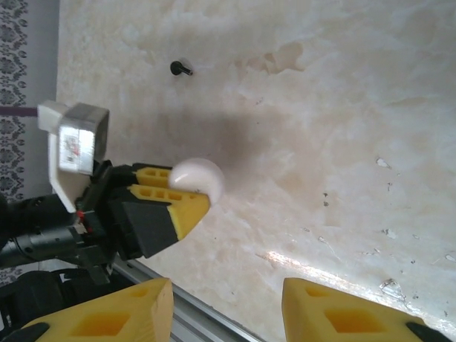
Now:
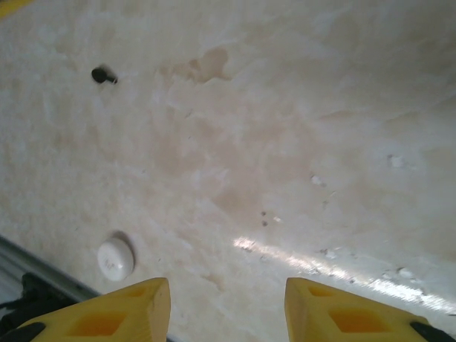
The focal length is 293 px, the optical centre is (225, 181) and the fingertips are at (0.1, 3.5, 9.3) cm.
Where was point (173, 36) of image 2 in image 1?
[251, 33]
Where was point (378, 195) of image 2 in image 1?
[446, 177]
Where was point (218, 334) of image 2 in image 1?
[268, 311]
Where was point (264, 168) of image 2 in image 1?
[329, 151]
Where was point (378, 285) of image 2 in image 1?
[440, 266]
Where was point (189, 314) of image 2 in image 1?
[240, 291]
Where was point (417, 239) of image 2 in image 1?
out of view
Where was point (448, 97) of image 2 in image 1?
out of view
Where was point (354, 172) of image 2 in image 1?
[422, 155]
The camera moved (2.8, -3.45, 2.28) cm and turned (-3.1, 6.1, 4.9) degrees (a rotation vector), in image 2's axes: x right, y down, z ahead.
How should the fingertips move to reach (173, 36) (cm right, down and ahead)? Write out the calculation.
Same point in image 1: (251, 33)
Lens distortion: small
Without the rotation = (251, 33) rotated by (3.1, -6.1, -4.9) degrees = (206, 12)
Disparity in x = 206 - 173 = 33 px
Pixels from centre = 206 - 225 = -19 px
Depth = (focal length · move right - pixels from centre · move ahead) / disparity = (293 · 2.8 - (-19) · 2.28) / 33 = (820.4 - (-43.32)) / 33 = 863.72 / 33 = 26.2 cm
Right of the camera = (x - centre x) · depth / focal length = (173 - 225) · 26.2 / 293 = -4.6 cm
Down from the camera = (y - centre y) · depth / focal length = (36 - 181) · 26.2 / 293 = -13.0 cm
From the fingertips = (right, down, depth) - fingertips = (-4.6, -13.0, 26.2) - (0.1, 3.5, 9.3) = (-4.7, -16.5, 16.9) cm
If I closed now, would that point be between the fingertips? no
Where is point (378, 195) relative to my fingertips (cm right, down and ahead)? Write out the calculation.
Same point in image 1: (446, 177)
Lens distortion: small
Without the rotation = (446, 177) rotated by (3.1, -6.1, -4.9) degrees = (400, 146)
Disparity in y = 146 - 195 = -49 px
Pixels from centre = 146 - 181 = -35 px
Depth = (focal length · move down - pixels from centre · move ahead) / disparity = (293 · (-3.45) - (-35) · 2.28) / (-49) = (-1010.85 - (-79.8)) / (-49) = -931.05 / (-49) = 19.0 cm
Right of the camera = (x - centre x) · depth / focal length = (378 - 225) · 19.0 / 293 = 9.9 cm
Down from the camera = (y - centre y) · depth / focal length = (195 - 181) · 19.0 / 293 = 0.9 cm
From the fingertips = (right, down, depth) - fingertips = (9.9, 0.9, 19.0) - (0.1, 3.5, 9.3) = (9.8, -2.6, 9.7) cm
If I closed now, would that point be between the fingertips? no
